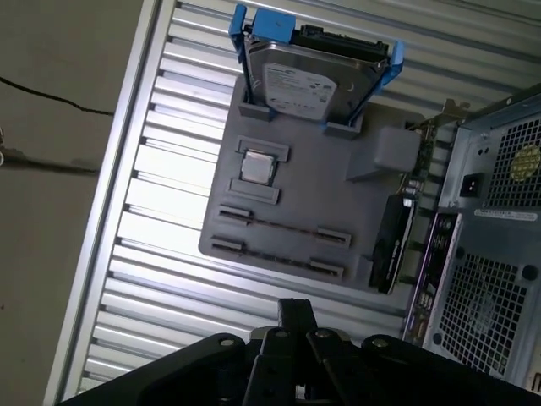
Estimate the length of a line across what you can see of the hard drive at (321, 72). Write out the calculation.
True size: about 10.9 cm
Endpoints: (238, 51), (380, 88)
Size in the image = sqrt((380 - 238)^2 + (88 - 51)^2) = 147 px
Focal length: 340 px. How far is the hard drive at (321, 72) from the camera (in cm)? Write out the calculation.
Distance from the camera = focal length * true size / size in the image = 340 * 10.9 / 147 = 25.2 cm
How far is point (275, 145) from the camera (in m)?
0.361
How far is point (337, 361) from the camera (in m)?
0.090
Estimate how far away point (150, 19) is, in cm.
37.6
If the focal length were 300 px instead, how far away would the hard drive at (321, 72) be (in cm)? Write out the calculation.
Distance from the camera = focal length * true size / size in the image = 300 * 10.9 / 147 = 22.2 cm
